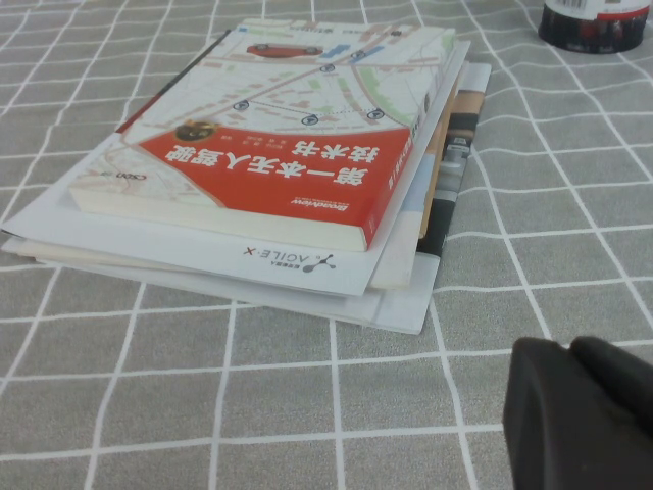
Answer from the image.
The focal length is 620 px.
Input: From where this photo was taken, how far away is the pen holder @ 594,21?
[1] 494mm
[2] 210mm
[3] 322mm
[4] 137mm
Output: [1] 494mm
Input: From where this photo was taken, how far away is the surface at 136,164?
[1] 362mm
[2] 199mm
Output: [1] 362mm
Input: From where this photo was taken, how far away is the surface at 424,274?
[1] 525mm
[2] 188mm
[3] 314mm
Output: [3] 314mm
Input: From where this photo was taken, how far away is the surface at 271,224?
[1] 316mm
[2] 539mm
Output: [1] 316mm
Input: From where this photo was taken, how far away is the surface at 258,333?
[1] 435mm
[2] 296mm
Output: [2] 296mm
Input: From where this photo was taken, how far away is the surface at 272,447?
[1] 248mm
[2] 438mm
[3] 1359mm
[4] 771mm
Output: [1] 248mm
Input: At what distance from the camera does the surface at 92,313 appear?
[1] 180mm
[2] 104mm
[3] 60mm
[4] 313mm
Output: [4] 313mm
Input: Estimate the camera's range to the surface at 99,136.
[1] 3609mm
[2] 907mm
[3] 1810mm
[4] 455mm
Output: [4] 455mm
